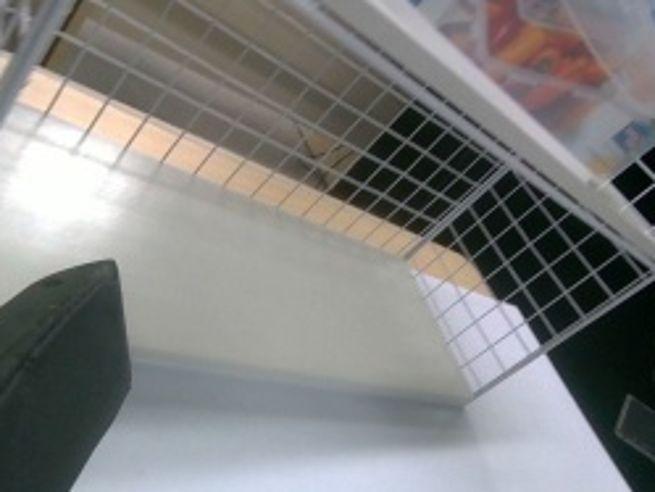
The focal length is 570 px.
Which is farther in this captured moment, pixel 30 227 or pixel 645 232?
pixel 645 232

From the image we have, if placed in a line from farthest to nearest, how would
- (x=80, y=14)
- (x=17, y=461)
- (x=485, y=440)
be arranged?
(x=80, y=14), (x=485, y=440), (x=17, y=461)

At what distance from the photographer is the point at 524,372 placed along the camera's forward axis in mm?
605

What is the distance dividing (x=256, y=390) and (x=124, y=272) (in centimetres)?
9.8

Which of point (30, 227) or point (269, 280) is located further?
point (269, 280)

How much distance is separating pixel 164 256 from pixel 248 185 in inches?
5.10

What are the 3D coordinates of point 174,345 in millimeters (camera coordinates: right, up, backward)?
(-77, -50, -289)

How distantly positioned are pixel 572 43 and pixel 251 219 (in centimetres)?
25.4

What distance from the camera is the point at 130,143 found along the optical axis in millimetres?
373

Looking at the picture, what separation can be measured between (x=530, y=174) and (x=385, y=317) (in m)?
0.220

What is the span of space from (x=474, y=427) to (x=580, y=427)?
22.3 cm

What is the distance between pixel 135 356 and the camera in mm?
278

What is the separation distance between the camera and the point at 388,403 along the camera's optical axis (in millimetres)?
400

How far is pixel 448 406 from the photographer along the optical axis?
0.454 meters

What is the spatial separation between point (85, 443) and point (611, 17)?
0.217 metres

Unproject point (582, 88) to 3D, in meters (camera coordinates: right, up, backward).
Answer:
(0.106, 0.066, -0.235)

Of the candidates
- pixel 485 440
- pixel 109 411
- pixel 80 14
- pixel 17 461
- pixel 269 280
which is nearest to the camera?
pixel 17 461

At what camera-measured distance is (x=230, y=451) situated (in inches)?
11.20

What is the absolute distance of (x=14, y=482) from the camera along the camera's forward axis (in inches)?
2.46

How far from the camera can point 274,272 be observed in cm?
39.0

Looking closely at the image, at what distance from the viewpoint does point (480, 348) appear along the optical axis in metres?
0.557

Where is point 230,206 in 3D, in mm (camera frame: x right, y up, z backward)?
(-69, 28, -405)

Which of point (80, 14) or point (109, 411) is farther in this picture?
point (80, 14)
